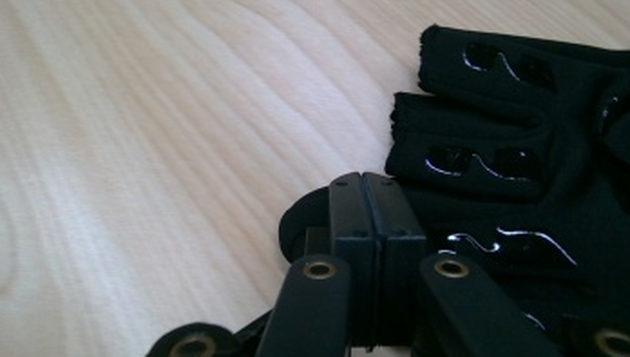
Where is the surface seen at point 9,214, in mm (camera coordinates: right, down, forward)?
(-92, 11, 122)

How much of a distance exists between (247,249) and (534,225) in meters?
0.08

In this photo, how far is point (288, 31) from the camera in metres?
0.15

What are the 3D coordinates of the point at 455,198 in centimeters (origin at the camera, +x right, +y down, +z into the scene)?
(3.6, 0.5, 9.9)

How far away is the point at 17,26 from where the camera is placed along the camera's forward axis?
15.1cm

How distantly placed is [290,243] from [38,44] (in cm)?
12.3

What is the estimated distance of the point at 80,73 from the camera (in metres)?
0.14

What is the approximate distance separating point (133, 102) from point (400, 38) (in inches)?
3.93

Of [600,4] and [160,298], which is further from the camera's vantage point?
[600,4]

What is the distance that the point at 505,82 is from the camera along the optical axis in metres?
0.11

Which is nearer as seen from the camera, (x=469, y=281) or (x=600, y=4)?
(x=469, y=281)

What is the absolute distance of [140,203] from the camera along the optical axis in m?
0.12

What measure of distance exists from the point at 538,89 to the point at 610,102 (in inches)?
0.84

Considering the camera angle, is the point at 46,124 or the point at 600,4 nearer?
the point at 46,124

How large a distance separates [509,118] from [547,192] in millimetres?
25

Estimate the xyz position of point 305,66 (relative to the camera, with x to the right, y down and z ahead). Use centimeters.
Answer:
(-0.3, -4.1, 14.3)

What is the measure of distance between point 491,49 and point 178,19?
0.11 metres

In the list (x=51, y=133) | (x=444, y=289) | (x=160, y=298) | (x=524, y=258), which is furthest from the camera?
(x=51, y=133)

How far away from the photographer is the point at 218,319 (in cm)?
10.9

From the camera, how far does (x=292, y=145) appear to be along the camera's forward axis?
13.0 cm

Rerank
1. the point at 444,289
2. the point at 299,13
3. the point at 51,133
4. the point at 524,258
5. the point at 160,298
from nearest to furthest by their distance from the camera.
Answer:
the point at 444,289 → the point at 524,258 → the point at 160,298 → the point at 51,133 → the point at 299,13

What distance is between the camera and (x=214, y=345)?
5.5cm

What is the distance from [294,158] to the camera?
129mm
